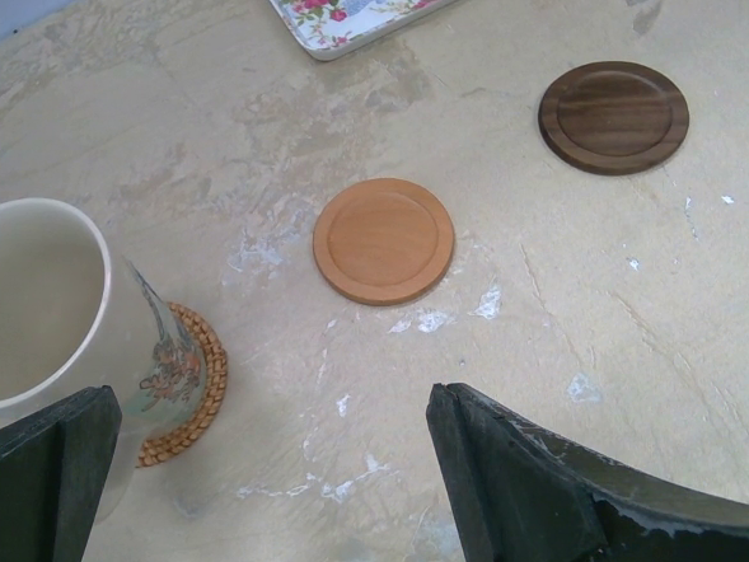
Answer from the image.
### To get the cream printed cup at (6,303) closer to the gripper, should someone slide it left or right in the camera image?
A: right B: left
A

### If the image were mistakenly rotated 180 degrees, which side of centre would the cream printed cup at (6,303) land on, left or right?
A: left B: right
B

